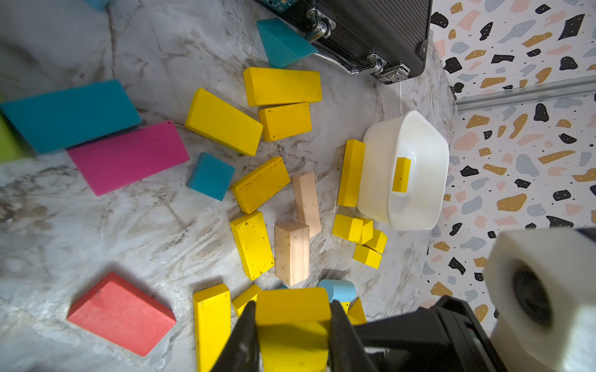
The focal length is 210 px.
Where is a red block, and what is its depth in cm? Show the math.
Pixel: (115, 310)
Edges: (86, 293), (158, 341)
Apparent size = √((158 − 86)² + (341 − 293)²) = 87 px
Physical size ≈ 6.0 cm
Distance = focal length × physical size ÷ apparent size = 210 × 6.0 ÷ 87 = 14.5 cm
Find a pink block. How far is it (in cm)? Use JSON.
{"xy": [116, 160], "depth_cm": 13.3}
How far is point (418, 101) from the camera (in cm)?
45.4
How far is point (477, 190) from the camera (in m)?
0.620
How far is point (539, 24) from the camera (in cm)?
42.4
